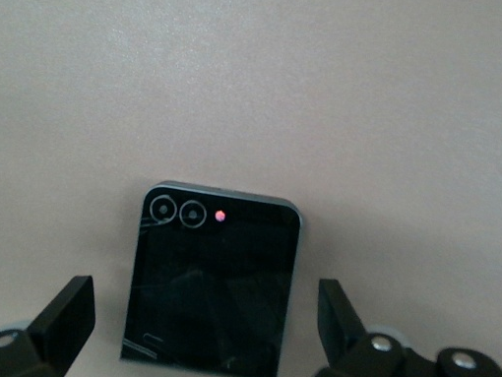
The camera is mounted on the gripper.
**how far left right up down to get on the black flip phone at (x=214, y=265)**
right by 0.2 cm, up by 0.8 cm

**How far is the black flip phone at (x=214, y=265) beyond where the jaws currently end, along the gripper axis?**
about 0.5 cm

